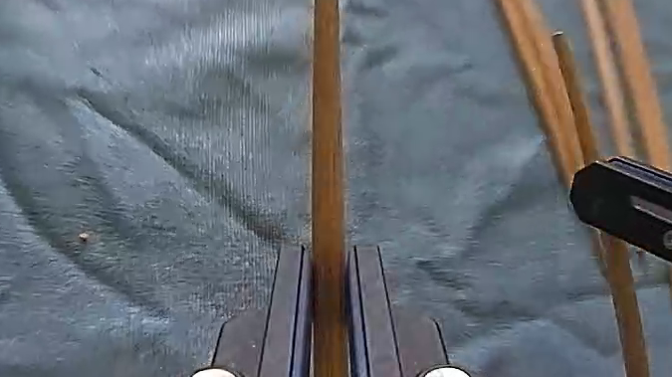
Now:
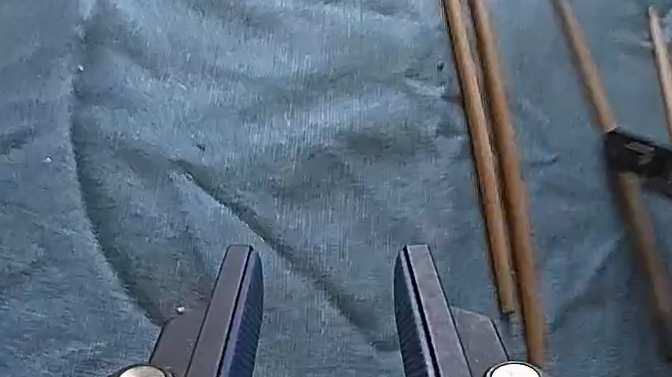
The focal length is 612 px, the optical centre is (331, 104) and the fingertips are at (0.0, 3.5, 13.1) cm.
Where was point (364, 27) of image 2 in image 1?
out of view
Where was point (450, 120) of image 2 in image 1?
[355, 30]
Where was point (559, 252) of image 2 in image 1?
[478, 157]
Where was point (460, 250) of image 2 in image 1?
[372, 157]
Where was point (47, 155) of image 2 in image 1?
out of view
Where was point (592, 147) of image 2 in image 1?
[508, 53]
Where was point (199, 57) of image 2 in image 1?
out of view
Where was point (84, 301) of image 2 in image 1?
out of view
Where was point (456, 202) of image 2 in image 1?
[365, 111]
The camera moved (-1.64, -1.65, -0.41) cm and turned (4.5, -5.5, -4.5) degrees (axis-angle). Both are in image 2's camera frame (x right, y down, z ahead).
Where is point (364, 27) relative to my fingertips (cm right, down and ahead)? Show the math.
Same point in image 1: out of view, so can't triangulate
Depth by eye ≈ 29.7 cm
Right of the camera = (x - centre x) · depth / focal length = (364 - 331) · 29.7 / 612 = 1.6 cm
Down from the camera = (y - centre y) · depth / focal length = (27 - 104) · 29.7 / 612 = -3.7 cm
From the fingertips = (right, down, depth) - fingertips = (1.6, -3.7, 29.7) - (0.0, 3.5, 13.1) = (1.6, -7.2, 16.6) cm
Between the fingers? no
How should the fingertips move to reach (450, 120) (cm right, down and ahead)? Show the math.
Same point in image 1: (355, 30)
Lens distortion: small
Without the rotation = (355, 30) rotated by (-4.5, 5.5, 4.5) degrees = (418, 82)
Shift in y = 82 - 120 = -38 px
Pixels from centre = 82 - 104 = -22 px
Depth = (focal length · move down - pixels from centre · move ahead) / shift = (612 · (-1.65) - (-22) · (-0.41)) / (-38) = (-1009.8 - 9.02) / (-38) = -1018.82 / (-38) = 26.8 cm
Right of the camera = (x - centre x) · depth / focal length = (450 - 331) · 26.8 / 612 = 5.2 cm
Down from the camera = (y - centre y) · depth / focal length = (120 - 104) · 26.8 / 612 = 0.7 cm
From the fingertips = (right, down, depth) - fingertips = (5.2, 0.7, 26.8) - (0.0, 3.5, 13.1) = (5.2, -2.8, 13.7) cm
Between the fingers? no
